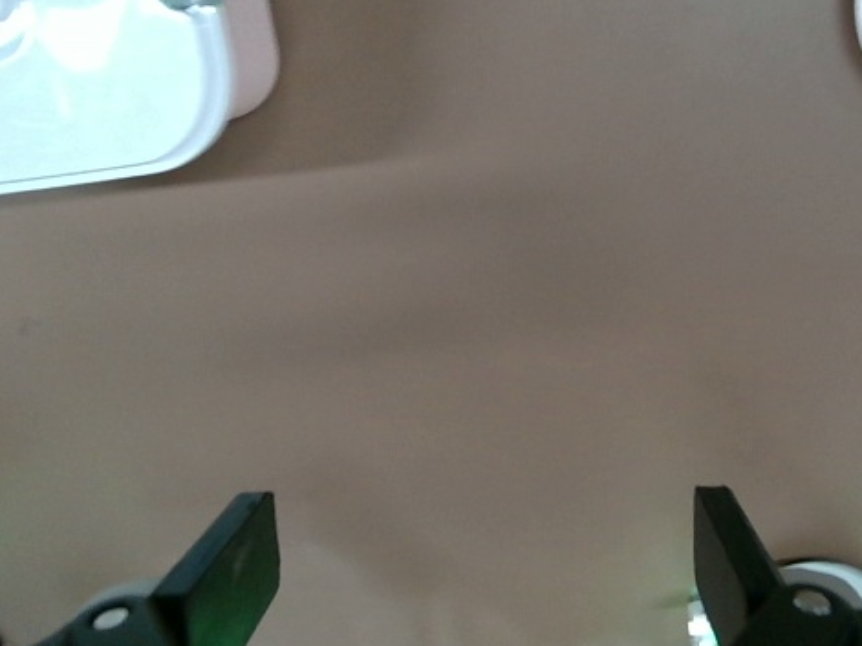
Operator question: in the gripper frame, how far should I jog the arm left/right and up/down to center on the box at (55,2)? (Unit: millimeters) Shift 249mm left and 166mm up.
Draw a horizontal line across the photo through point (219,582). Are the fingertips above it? Yes.
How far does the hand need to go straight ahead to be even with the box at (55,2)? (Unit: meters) The box at (55,2): 0.245m.
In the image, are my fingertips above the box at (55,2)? No.
